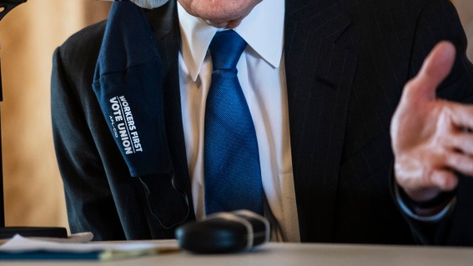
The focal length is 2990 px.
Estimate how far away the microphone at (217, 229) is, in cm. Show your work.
Edges: (176, 240), (270, 227)
Physical size parallel to the image plane ≈ 8.6 cm
Size in pixels = √((270 - 176)² + (240 - 227)²) = 95 px
Distance from the camera = focal length × physical size / size in pixels = 2990 × 8.6 / 95 = 270.7 cm
